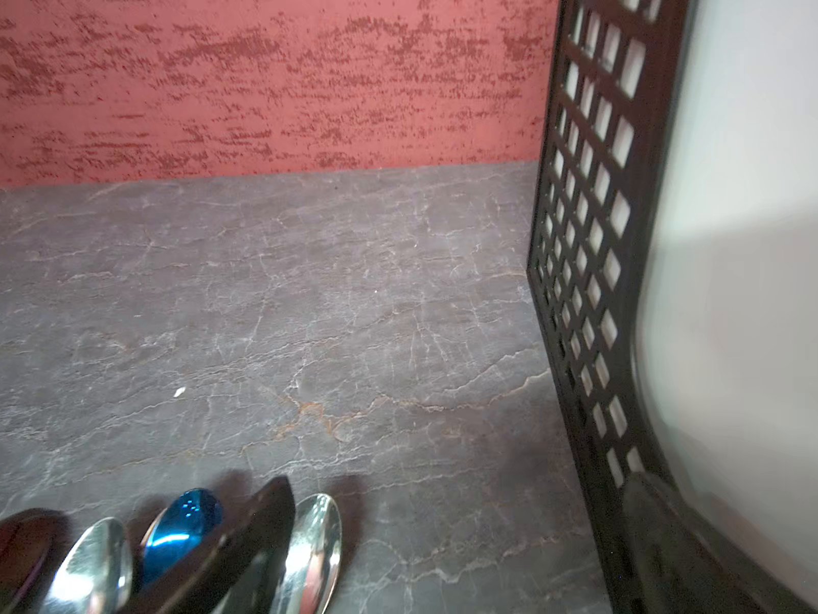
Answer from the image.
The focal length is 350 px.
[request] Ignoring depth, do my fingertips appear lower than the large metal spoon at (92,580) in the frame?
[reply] No.
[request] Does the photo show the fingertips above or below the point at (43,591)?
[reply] Above.
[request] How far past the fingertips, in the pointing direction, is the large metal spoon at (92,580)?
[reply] Roughly 0.02 m.
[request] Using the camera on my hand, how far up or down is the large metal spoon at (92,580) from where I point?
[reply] Down: 0.09 m.
